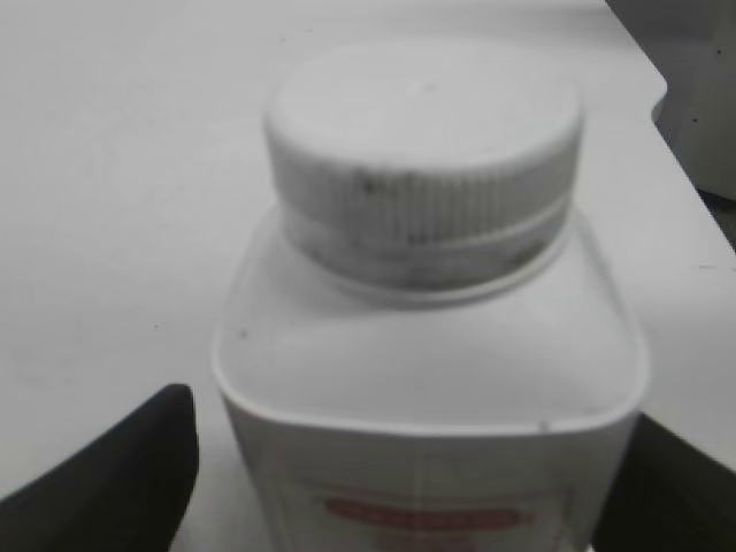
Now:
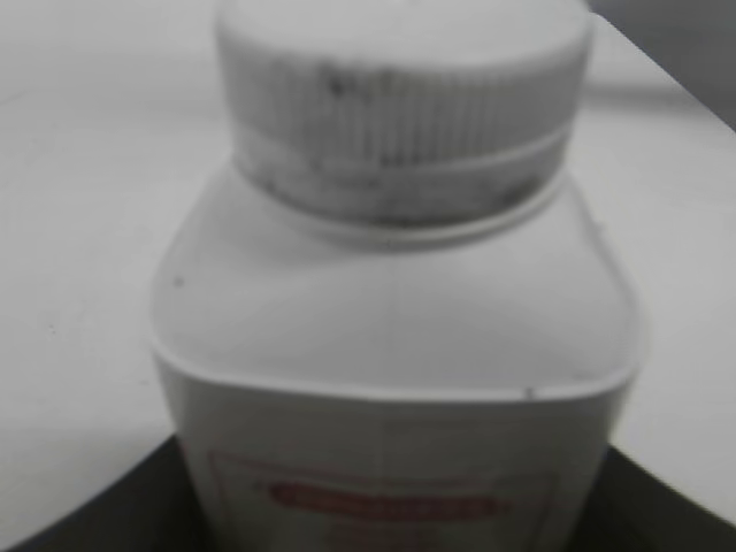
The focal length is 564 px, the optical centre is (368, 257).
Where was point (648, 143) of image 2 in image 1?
[526, 59]
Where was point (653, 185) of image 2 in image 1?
[512, 88]
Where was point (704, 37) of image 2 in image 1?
out of view
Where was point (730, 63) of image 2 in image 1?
out of view
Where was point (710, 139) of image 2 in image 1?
[581, 54]
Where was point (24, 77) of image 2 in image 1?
[46, 33]
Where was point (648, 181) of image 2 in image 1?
[510, 86]
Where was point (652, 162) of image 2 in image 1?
[522, 73]
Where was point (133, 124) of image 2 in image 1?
[124, 62]
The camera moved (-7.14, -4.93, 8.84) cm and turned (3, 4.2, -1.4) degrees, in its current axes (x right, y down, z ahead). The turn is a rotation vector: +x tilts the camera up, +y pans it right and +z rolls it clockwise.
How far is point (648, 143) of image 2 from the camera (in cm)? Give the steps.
Same point in image 1: (526, 59)
Lens distortion: small
Without the rotation = (526, 59) rotated by (-3, -4.2, 1.4) degrees = (484, 98)
Parallax in x = 484 − 648 = -164 px
Pixels from centre = 484 − 368 = 116 px
Depth = (focal length × move right − pixels from centre × move ahead) / parallax = (564 × (-7.14) − 116 × 8.84) / (-164) = (-4026.96 − 1025.44) / (-164) = -5052.4 / (-164) = 30.8 cm
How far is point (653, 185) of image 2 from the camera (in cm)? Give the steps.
Same point in image 1: (512, 88)
Lens distortion: small
Without the rotation = (512, 88) rotated by (-3, -4.2, 1.4) degrees = (471, 125)
Parallax in x = 471 − 653 = -182 px
Pixels from centre = 471 − 368 = 103 px
Depth = (focal length × move right − pixels from centre × move ahead) / parallax = (564 × (-7.14) − 103 × 8.84) / (-182) = (-4026.96 − 910.52) / (-182) = -4937.48 / (-182) = 27.1 cm
